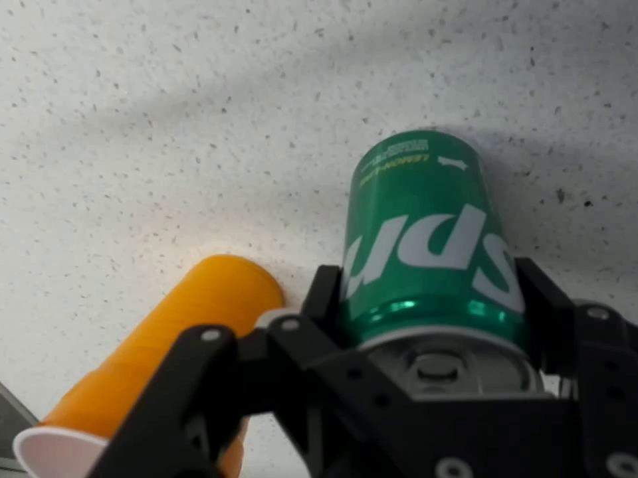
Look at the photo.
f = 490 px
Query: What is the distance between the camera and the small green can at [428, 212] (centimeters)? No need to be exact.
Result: Roughly 15 centimeters from the viewpoint.
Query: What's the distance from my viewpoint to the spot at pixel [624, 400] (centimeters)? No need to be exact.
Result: Looks like 8 centimeters.
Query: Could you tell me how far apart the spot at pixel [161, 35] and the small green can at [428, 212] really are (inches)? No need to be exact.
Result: About 5 inches apart.
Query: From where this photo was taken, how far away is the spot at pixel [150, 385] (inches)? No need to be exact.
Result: Roughly 4 inches from the viewpoint.
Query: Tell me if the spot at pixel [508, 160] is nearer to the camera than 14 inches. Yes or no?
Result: yes
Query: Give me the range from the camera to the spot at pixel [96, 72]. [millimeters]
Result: About 207 millimeters from the camera.
